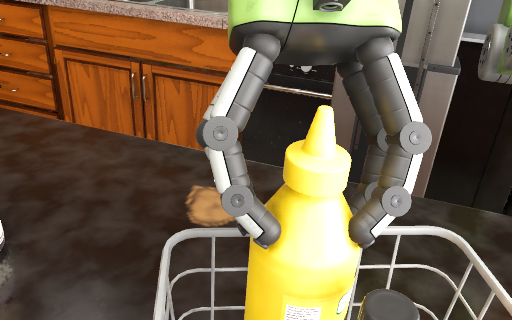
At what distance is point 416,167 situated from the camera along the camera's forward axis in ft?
0.762

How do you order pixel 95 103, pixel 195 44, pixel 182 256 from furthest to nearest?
1. pixel 95 103
2. pixel 195 44
3. pixel 182 256

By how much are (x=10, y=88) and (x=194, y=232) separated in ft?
7.743

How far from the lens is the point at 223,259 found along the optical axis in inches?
20.36

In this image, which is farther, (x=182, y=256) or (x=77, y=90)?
(x=77, y=90)

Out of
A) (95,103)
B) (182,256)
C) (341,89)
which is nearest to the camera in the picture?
(182,256)

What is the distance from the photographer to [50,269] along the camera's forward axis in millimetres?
487

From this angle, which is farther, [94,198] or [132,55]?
[132,55]

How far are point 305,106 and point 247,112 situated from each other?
5.342ft

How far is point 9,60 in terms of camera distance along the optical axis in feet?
7.291

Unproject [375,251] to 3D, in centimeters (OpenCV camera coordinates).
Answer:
(14.5, 11.1, 54.6)

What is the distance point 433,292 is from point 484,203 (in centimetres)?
128.4

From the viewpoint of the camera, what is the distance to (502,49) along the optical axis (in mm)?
760

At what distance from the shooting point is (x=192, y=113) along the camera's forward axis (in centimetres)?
201.9

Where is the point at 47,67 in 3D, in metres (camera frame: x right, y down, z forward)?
(-1.003, -0.445, 2.165)

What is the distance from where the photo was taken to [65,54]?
209.8 cm

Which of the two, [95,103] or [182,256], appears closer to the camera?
[182,256]

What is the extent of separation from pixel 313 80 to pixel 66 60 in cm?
118.5

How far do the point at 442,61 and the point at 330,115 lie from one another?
2.991 ft

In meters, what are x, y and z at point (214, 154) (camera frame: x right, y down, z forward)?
(-0.020, -0.003, 0.221)

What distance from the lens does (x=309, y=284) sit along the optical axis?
23.1 cm

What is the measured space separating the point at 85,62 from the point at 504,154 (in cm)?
178.2

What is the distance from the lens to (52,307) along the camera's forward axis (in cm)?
44.2
